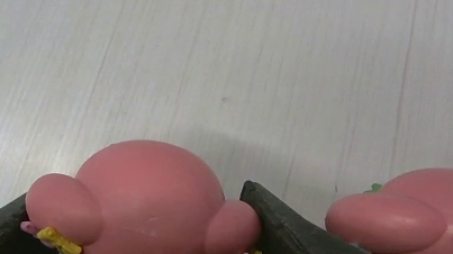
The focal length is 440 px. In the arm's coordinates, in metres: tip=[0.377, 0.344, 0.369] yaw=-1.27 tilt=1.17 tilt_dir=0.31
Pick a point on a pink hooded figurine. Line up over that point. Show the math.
Pink hooded figurine: pixel (144, 220)
Going straight down, the gripper lands at: (151, 192)
Error right in the picture ≈ 0.002 m
Error up in the picture ≈ -0.014 m
Picture right, in the arm's axes = (cos(yaw), sin(yaw)) = (cos(-1.27), sin(-1.27)) = (0.296, -0.955)
Picture up, in the arm's axes = (-sin(yaw), cos(yaw)) = (0.955, 0.296)
Move = error right × picture right + error up × picture up = 0.002 × (0.296, -0.955) + (-0.014) × (0.955, 0.296) = (-0.013, -0.006) m
Target = tip + move = (0.377, 0.344) + (-0.013, -0.006) = (0.364, 0.338) m
Length of the move = √((-0.013)² + (-0.006)²) = 0.014 m
Lined up before moving (within 0.02 m)? 0.014 < 0.02, so yes
